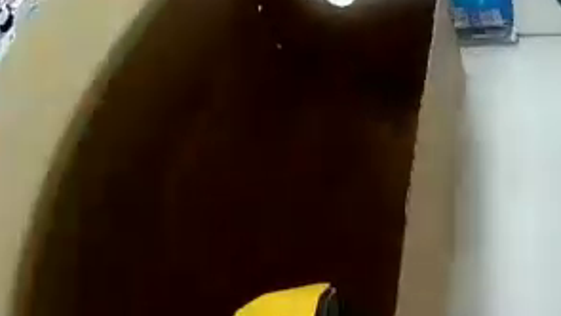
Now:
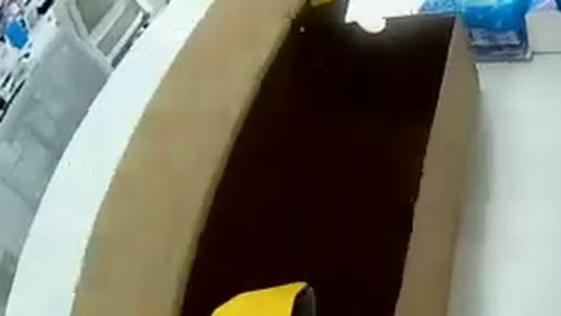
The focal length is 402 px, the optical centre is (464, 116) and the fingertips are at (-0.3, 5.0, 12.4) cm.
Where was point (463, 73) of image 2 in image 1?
[450, 46]
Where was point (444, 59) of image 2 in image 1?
[429, 27]
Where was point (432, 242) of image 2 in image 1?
[429, 243]
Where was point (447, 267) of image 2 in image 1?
[440, 282]
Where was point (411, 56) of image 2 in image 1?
[390, 26]
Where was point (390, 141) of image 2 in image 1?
[370, 131]
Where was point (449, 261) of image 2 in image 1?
[445, 274]
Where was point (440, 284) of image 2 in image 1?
[438, 301]
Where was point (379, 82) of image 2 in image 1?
[350, 70]
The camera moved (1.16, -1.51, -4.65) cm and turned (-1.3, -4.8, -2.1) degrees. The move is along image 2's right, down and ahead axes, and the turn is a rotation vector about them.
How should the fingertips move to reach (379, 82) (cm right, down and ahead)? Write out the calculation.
Same point in image 1: (350, 70)
Lens distortion: small
Corrected for the turn = (350, 70) rotated by (1.3, 4.8, 2.1) degrees = (387, 58)
Shift in y = 58 - 82 = -24 px
Pixels from centre = 58 - 116 = -58 px
Depth = (focal length * move down - pixels from centre * move ahead) / shift = (402 * (-1.51) - (-58) * (-4.65)) / (-24) = (-607.02 - 269.7) / (-24) = -876.72 / (-24) = 36.5 cm
Right of the camera ≈ -7.9 cm
Down from the camera ≈ -3.1 cm
From the fingertips = (right, down, depth) - fingertips = (-7.9, -3.1, 36.5) - (-0.3, 5.0, 12.4) = (-7.6, -8.1, 24.1) cm
Is that point where the fingertips would close? no
